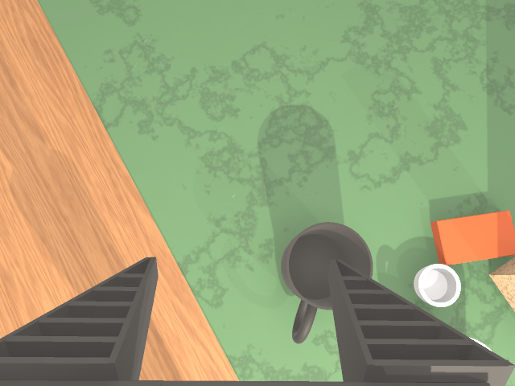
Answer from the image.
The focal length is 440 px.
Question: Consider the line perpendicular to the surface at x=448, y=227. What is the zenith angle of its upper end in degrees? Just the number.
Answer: 0

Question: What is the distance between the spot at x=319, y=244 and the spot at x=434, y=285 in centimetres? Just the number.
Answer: 13.2

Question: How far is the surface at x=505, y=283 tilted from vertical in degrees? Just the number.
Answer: 0

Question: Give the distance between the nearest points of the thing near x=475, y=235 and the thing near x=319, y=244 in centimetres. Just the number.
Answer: 9.9

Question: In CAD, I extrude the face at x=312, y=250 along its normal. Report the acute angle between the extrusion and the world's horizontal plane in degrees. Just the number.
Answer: 90

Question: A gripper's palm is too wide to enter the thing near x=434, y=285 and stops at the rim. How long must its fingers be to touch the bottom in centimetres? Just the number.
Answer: 1.7

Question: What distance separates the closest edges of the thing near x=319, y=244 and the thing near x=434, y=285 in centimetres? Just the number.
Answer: 6.9

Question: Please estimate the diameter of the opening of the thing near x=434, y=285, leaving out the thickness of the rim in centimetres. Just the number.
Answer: 3.6

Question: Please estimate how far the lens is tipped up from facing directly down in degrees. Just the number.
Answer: 10

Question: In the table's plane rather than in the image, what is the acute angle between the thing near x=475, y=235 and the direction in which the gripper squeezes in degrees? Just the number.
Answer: 9

